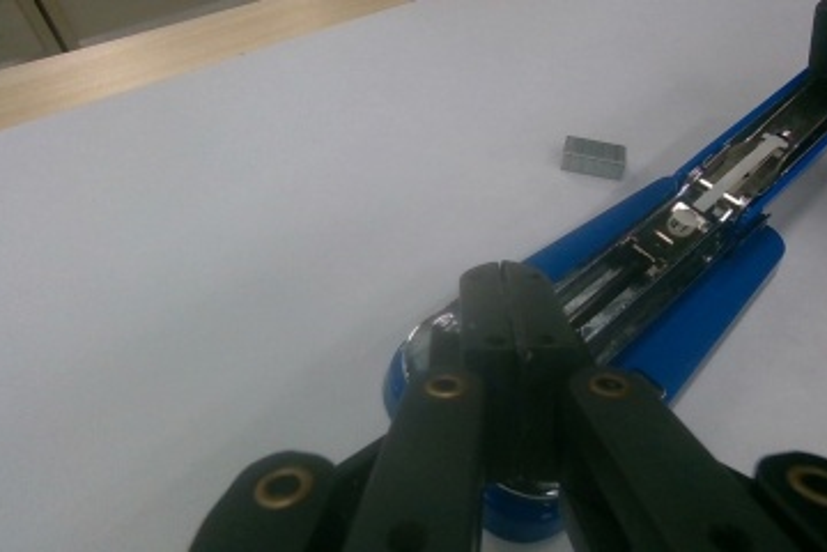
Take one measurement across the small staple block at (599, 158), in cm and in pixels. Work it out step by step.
Real size ~ 2.4 cm
Edge pixels: (563, 152), (624, 163)
Size in the image = sqrt((624 - 563)**2 + (163 - 152)**2) = 62 px
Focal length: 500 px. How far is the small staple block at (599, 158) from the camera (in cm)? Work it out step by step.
Depth = focal length * real size / size in the image = 500 * 2.4 / 62 = 19.4 cm
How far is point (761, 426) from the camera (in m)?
0.13
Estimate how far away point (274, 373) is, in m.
0.13
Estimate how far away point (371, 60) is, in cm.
24.3
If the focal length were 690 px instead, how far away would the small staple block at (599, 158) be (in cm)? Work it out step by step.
Depth = focal length * real size / size in the image = 690 * 2.4 / 62 = 26.7 cm
